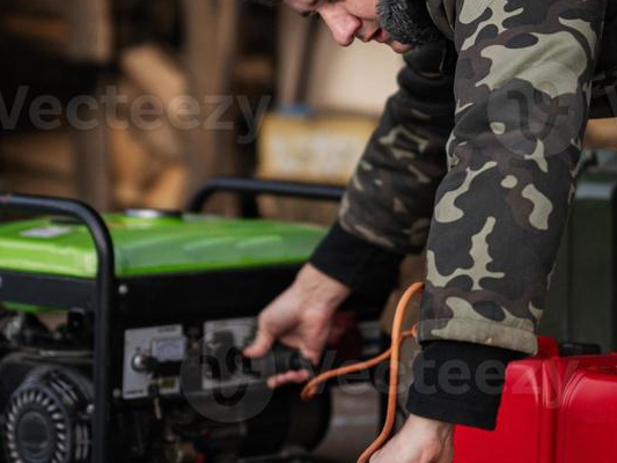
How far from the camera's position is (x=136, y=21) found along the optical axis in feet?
25.0

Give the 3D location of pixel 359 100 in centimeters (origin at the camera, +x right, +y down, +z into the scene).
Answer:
(19, -49, 656)

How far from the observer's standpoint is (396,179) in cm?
326

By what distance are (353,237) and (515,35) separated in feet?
2.88

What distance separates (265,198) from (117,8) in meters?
1.93

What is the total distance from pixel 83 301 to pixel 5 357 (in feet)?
1.14

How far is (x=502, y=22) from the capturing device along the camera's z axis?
2492 millimetres

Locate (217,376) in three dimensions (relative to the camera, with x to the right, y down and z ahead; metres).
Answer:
(-0.18, 0.28, 3.44)

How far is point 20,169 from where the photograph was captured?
7.84 m

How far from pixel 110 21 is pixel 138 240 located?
4.22m

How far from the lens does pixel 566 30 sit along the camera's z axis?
247cm

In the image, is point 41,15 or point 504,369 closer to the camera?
point 504,369

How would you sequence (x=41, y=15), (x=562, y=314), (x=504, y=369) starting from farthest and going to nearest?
(x=41, y=15) > (x=562, y=314) > (x=504, y=369)

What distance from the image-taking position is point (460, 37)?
2.57 meters

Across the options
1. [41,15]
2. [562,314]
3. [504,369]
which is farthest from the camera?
[41,15]

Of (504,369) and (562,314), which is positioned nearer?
(504,369)

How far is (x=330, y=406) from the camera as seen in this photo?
12.2 ft

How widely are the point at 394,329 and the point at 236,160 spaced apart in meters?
4.43

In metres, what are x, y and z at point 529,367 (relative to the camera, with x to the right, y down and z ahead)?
(0.37, 0.23, 2.96)

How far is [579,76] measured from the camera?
2465mm

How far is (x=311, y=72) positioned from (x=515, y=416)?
3.96 meters

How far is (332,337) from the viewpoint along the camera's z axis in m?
3.48
